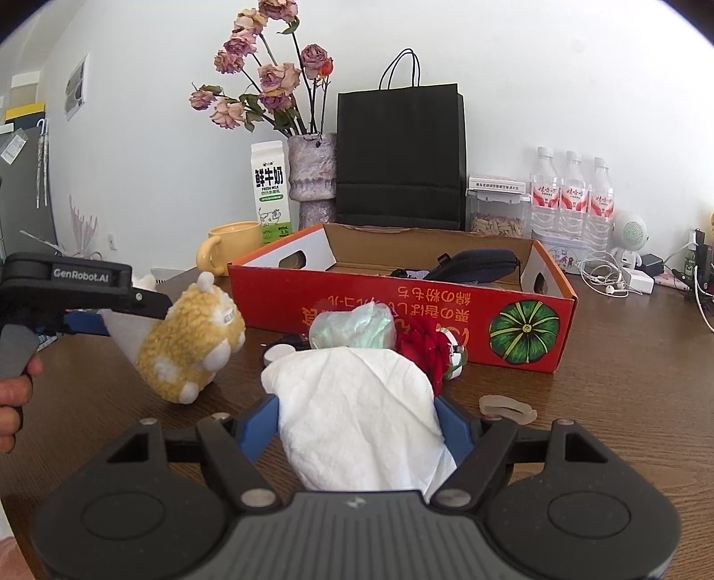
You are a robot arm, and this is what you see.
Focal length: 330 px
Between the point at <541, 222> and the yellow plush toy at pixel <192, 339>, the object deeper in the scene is the point at <541, 222>.
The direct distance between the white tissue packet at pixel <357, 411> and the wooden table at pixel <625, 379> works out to 27 cm.
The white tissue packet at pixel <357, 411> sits 13 cm from the camera.
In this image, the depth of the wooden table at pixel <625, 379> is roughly 23 cm.
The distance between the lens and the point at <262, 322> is 34 cm.
